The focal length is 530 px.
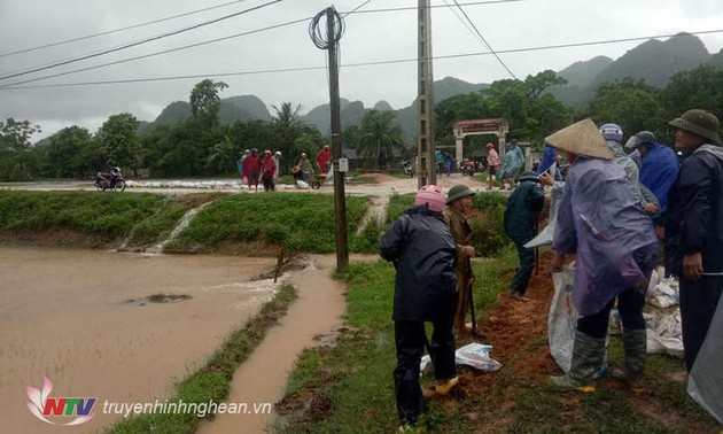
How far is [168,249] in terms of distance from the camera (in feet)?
50.1

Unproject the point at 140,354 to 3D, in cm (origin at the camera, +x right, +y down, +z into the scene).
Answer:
(-271, 168, 653)

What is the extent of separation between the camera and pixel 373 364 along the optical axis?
5.42 metres

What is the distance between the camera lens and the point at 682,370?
3.81 m

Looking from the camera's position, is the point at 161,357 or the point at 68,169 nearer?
the point at 161,357

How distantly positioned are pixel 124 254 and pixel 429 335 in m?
12.0

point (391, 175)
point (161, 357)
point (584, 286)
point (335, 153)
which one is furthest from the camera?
point (391, 175)

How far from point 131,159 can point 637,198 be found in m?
45.5

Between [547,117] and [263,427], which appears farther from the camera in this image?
[547,117]

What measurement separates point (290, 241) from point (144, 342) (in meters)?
7.29

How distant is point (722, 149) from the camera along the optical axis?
336 centimetres

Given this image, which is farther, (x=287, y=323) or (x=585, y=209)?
(x=287, y=323)

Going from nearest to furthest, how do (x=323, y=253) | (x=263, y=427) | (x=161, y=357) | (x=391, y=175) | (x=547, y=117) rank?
1. (x=263, y=427)
2. (x=161, y=357)
3. (x=323, y=253)
4. (x=391, y=175)
5. (x=547, y=117)

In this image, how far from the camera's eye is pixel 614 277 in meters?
3.10

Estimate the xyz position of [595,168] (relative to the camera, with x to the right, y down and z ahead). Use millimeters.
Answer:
(1440, -301, 3281)

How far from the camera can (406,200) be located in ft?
50.0

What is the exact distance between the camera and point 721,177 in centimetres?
321

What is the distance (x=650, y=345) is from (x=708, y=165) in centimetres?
168

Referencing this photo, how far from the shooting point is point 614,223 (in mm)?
3129

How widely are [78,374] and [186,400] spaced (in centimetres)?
193

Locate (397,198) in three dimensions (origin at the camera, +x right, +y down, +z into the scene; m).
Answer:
(1.06, -0.55, 15.57)

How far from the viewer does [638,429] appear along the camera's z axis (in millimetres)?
3053

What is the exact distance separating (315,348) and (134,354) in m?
2.23
